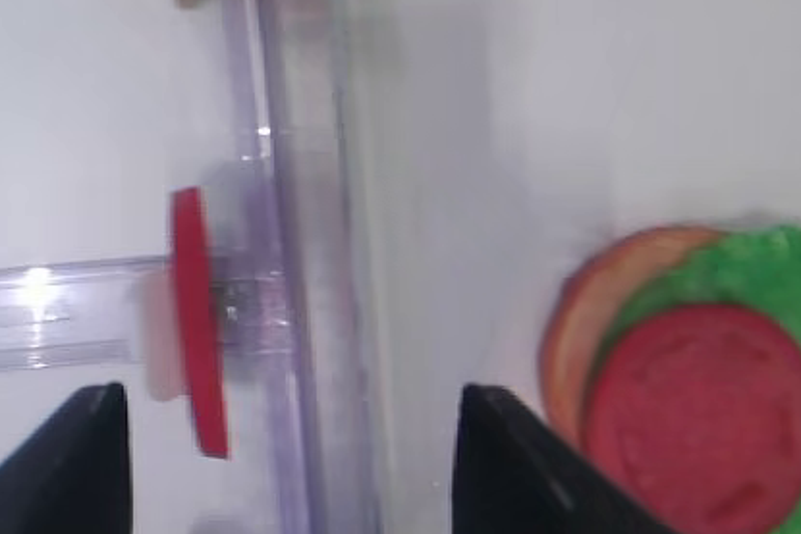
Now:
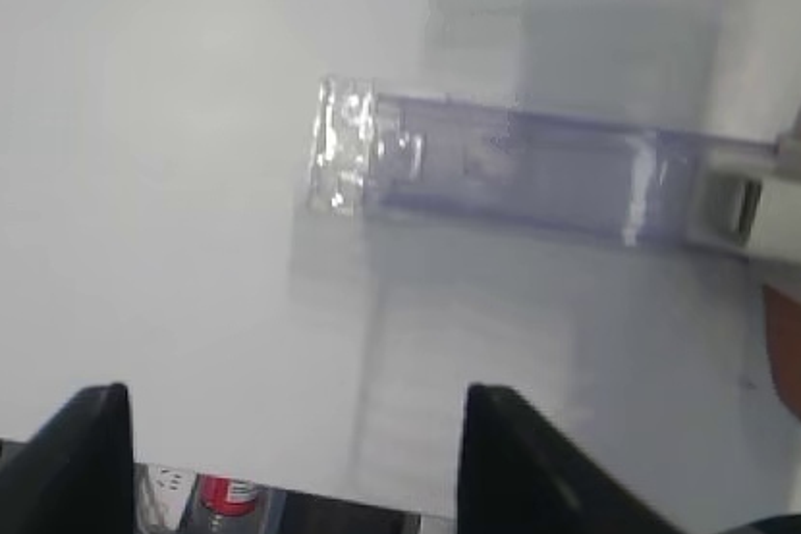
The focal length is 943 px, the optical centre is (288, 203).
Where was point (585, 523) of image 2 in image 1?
on the gripper
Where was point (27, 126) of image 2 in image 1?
out of view
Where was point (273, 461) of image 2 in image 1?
out of view
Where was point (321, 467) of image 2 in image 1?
out of view
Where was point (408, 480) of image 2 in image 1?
out of view
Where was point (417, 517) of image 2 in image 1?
out of view
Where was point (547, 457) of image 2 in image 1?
on the gripper
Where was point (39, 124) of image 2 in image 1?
out of view
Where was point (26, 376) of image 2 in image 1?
out of view
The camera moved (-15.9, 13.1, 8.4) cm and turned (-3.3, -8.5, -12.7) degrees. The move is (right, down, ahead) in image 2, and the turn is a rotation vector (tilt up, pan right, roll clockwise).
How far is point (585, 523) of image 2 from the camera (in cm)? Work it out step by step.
In image 1: it moves with the camera, so can't triangulate
Depth by eye ~ 8.3 cm
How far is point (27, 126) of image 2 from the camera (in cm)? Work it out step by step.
In image 1: out of view, so can't triangulate
Depth by eye ~ 28.8 cm
